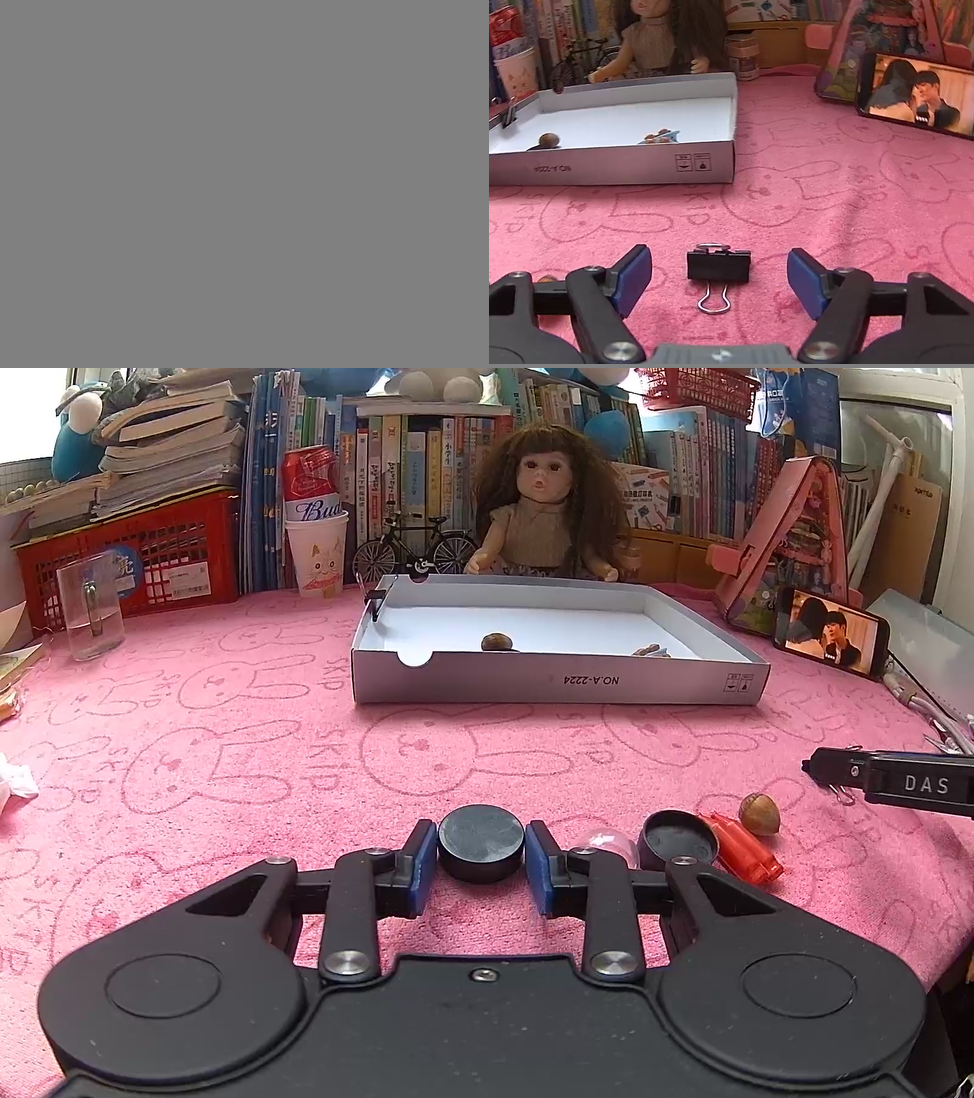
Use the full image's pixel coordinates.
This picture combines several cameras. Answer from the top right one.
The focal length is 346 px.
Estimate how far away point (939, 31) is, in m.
0.324
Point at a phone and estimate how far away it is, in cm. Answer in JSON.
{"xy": [926, 102], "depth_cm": 33.8}
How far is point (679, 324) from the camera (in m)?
0.155
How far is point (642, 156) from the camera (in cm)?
25.9
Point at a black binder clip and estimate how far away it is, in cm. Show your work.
Pixel: (718, 266)
Edge pixels: (688, 278), (748, 278)
Apparent size = 748 − 688 = 60 px
True size ≈ 3.2 cm
Depth = focal length × true size / apparent size = 346 × 3.2 / 60 = 18.5 cm
